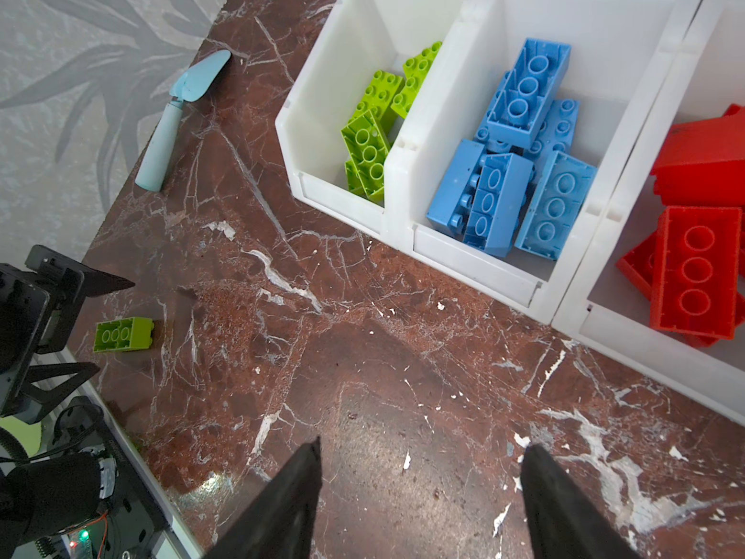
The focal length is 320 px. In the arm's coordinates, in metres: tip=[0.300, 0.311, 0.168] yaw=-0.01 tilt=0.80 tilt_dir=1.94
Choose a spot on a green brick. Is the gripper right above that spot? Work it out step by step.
Green brick: at (385, 85)
Going straight down, the gripper lands at: (489, 402)
Gap right in the image: about -0.077 m
Gap up in the image: about 0.262 m
Image right, in the arm's axes = (cos(yaw), sin(yaw)) = (cos(-0.01), sin(-0.01)) = (1.000, -0.010)
Image up, in the arm's axes = (-sin(yaw), cos(yaw)) = (0.010, 1.000)
Move = gap right * image right + gap up * image up = -0.077 * (1.000, -0.010) + 0.262 * (0.010, 1.000) = (-0.074, 0.263) m
Target = tip + move = (0.300, 0.311) + (-0.074, 0.263) = (0.226, 0.574) m
Length of the move = sqrt((-0.074)^2 + 0.263^2) = 0.273 m
Lined up (within 0.02 m)? 0.273 >= 0.02, so no
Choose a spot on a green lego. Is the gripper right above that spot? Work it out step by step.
Green lego: at (417, 67)
Going straight down, the gripper lands at: (489, 402)
Gap right in the image: about -0.044 m
Gap up in the image: about 0.268 m
Image right, in the arm's axes = (cos(yaw), sin(yaw)) = (cos(-0.01), sin(-0.01)) = (1.000, -0.010)
Image up, in the arm's axes = (-sin(yaw), cos(yaw)) = (0.010, 1.000)
Move = gap right * image right + gap up * image up = -0.044 * (1.000, -0.010) + 0.268 * (0.010, 1.000) = (-0.041, 0.268) m
Target = tip + move = (0.300, 0.311) + (-0.041, 0.268) = (0.259, 0.579) m
Length of the move = sqrt((-0.041)^2 + 0.268^2) = 0.271 m
Lined up (within 0.02 m)? 0.271 >= 0.02, so no
